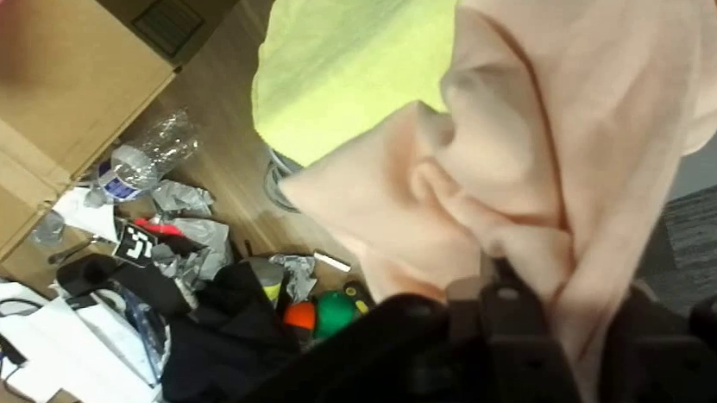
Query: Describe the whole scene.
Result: A dark gripper at the bottom holds a peach-colored cloth, with a yellow-green cloth behind it. To the left, a clear plastic bottle, crumpled silvery material, papers and dark fabric lie in a messy pile beside a cardboard box. A wood-look surface shows between the items.
Query: farther from camera: point x=681, y=286 than the cloth near x=593, y=56? True or false?
Result: True
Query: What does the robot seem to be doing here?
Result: It seems to be picking up or moving a peach-colored cloth.
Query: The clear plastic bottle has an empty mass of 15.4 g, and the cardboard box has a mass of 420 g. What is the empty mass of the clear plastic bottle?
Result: 15.4 g
Query: need distance the cloth near x=593, y=56 to point x=474, y=199
Result: Approx. 44 mm
Query: How far away does point x=163, y=263 sit from the point where this was shot?
Result: Approx. 967 mm
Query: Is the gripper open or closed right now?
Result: It looks closed on the peach-colored cloth.
